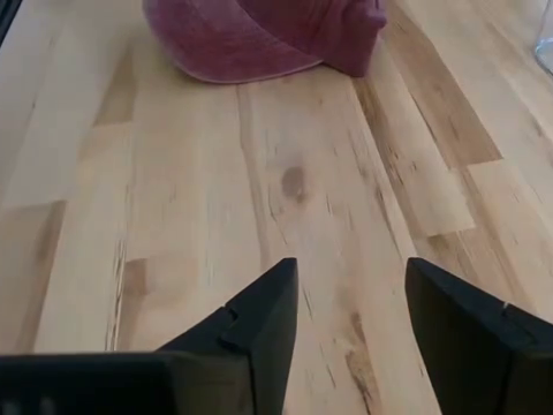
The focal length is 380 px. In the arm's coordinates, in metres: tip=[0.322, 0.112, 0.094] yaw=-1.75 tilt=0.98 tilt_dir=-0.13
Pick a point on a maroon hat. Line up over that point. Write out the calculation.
Maroon hat: at (235, 40)
Spot straight below the gripper: (358, 362)
Error right in the picture: about -0.087 m
Error up in the picture: about 0.245 m
Picture right, in the arm's axes = (cos(yaw), sin(yaw)) = (cos(-1.75), sin(-1.75)) = (-0.178, -0.984)
Picture up, in the arm's axes = (-sin(yaw), cos(yaw)) = (0.984, -0.178)
Move = error right * picture right + error up * picture up = -0.087 * (-0.178, -0.984) + 0.245 * (0.984, -0.178) = (0.257, 0.042) m
New position = tip + move = (0.322, 0.112) + (0.257, 0.042) = (0.579, 0.154) m
Distance to move = sqrt(0.257^2 + 0.042^2) = 0.260 m
Lined up to begin with (within 0.02 m)? 0.260 >= 0.02, so no
